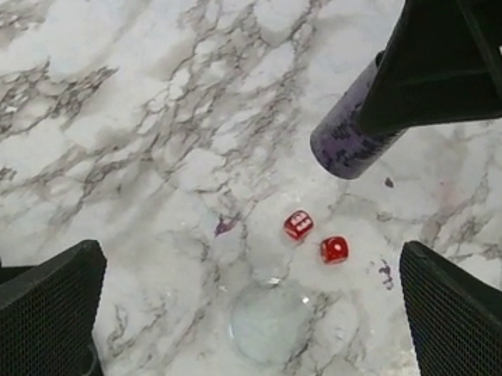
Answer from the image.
(1) How far away along the pointing direction is the red die at <334, 249> from the gripper fingertips, in mm? Answer in JSON.
Solution: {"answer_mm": 154}
(2) does the gripper need to shift left to line up with the red die at <334, 249>
Answer in JSON.
Solution: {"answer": false}
